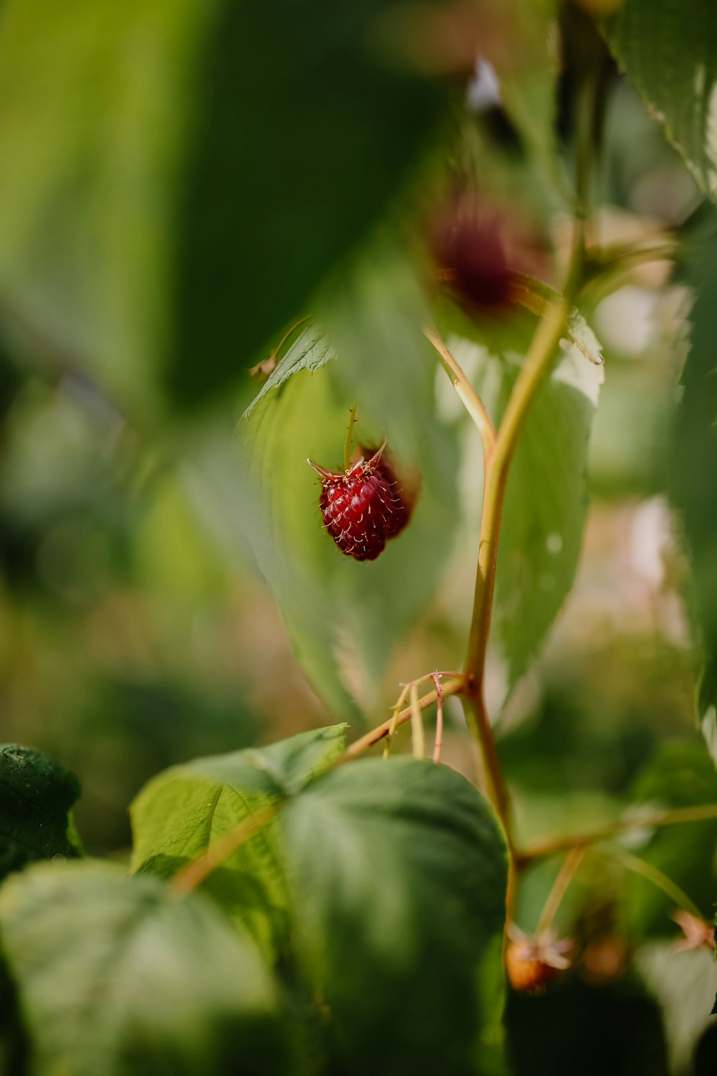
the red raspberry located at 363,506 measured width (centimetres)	1.8
